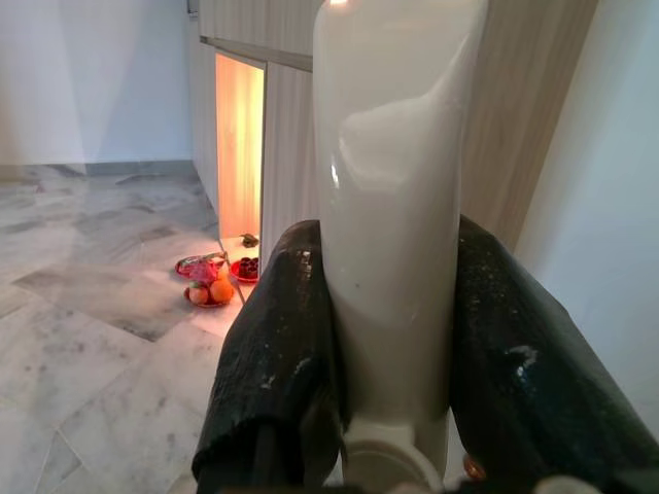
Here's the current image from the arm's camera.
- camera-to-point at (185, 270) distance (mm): 1456
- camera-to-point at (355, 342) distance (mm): 63
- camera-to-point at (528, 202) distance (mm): 788
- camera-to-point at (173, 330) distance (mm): 1212
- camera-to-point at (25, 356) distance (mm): 1072
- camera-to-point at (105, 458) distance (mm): 847
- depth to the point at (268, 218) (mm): 1026
